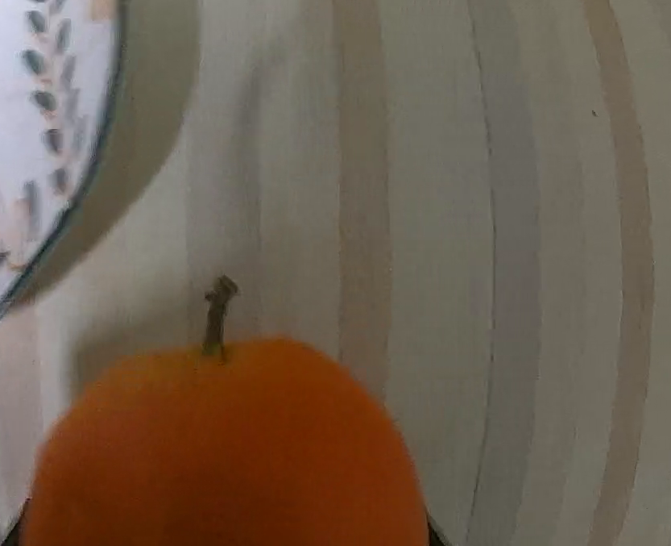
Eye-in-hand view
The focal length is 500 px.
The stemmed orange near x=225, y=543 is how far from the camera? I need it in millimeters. 62
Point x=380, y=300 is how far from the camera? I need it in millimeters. 125
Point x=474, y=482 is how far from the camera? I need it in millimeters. 124
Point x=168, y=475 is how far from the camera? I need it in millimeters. 66
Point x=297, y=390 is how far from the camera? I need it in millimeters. 82
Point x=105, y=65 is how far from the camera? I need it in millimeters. 104
